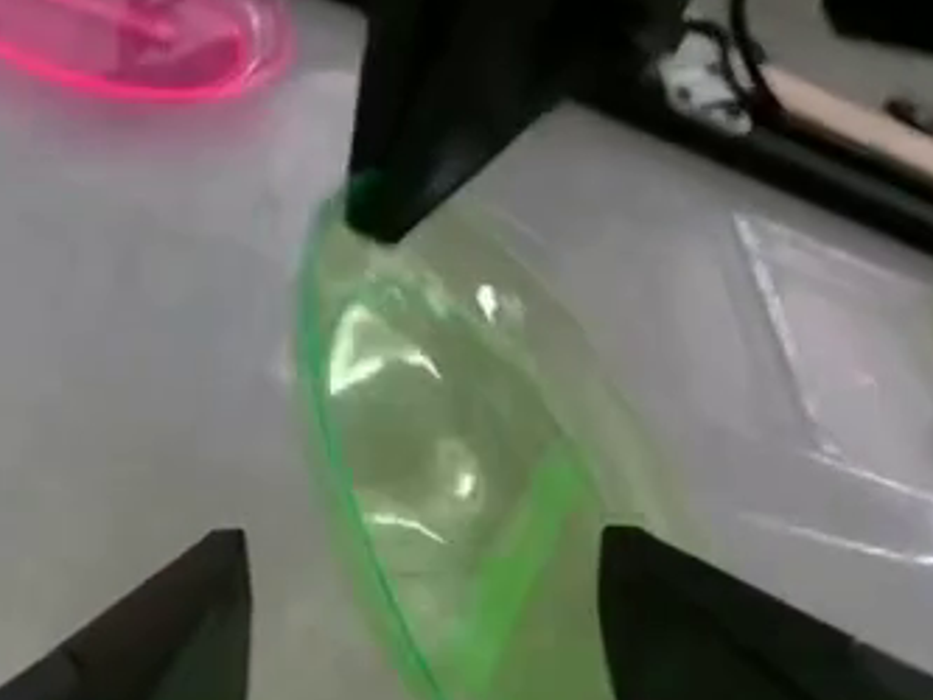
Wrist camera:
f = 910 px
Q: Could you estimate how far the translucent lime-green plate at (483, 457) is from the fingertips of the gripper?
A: I'd put it at 18.6 cm.
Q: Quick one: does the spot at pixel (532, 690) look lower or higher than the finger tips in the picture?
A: The spot at pixel (532, 690) is lower in the picture.
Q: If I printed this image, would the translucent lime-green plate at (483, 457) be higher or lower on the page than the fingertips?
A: The translucent lime-green plate at (483, 457) is higher in the image.
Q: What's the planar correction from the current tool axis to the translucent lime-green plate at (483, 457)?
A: Move the gripper 3.5 cm right and 5.3 cm down.
